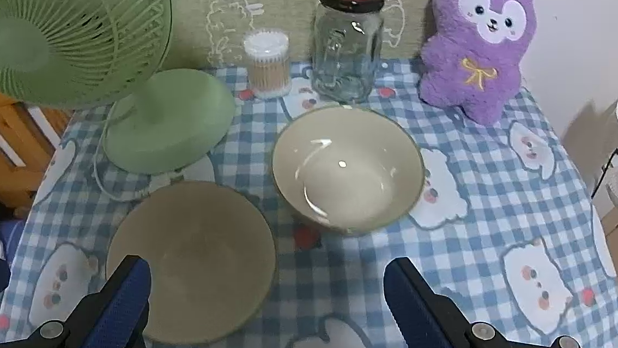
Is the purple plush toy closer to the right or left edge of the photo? right
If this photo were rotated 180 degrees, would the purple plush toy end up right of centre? no
